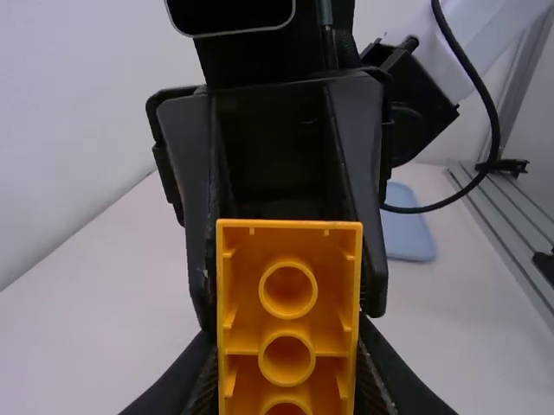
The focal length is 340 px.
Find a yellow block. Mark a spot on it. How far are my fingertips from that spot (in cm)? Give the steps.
Where the fingertips would meet: pixel (286, 333), depth ≈ 9.5 cm
Yellow block: pixel (289, 272), depth ≈ 7.8 cm
Ahead = object depth - fingertip depth = 7.8 - 9.5 = -1.7 cm
Right of the fingertips ≈ 0.1 cm
Down from the fingertips ≈ -2.0 cm
Total distance = √(ahead² + right² + down²) = √((-1.7)² + 0.1² + (-2.0)²) = 2.6 cm
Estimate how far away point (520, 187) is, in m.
0.733
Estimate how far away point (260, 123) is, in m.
0.132
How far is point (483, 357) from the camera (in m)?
0.370
